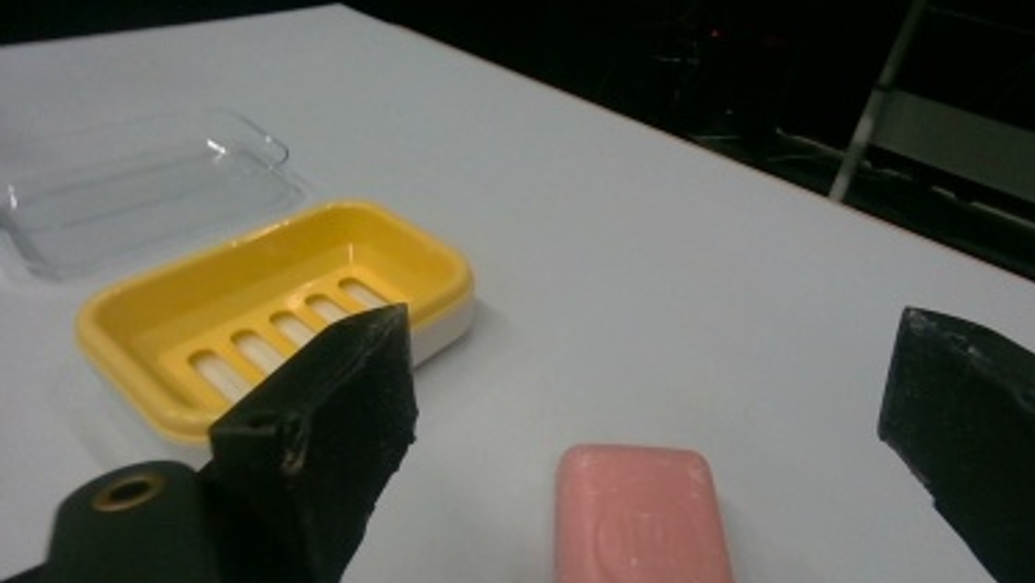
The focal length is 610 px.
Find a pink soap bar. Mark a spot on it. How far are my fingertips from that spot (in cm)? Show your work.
Where the fingertips would meet: pixel (634, 348), depth ≈ 11.2 cm
Pink soap bar: pixel (645, 556), depth ≈ 17.7 cm
Ahead = object depth − fingertip depth = 17.7 − 11.2 = 6.5 cm
Right of the fingertips ≈ 0.8 cm
Down from the fingertips ≈ 6.5 cm
Total distance = √(ahead² + right² + down²) = √(6.5² + 0.8² + 6.5²) = 9.2 cm
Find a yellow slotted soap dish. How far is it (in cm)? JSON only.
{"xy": [267, 320], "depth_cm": 25.7}
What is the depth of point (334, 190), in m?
0.366
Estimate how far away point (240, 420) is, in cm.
6.1
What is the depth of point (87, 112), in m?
0.402
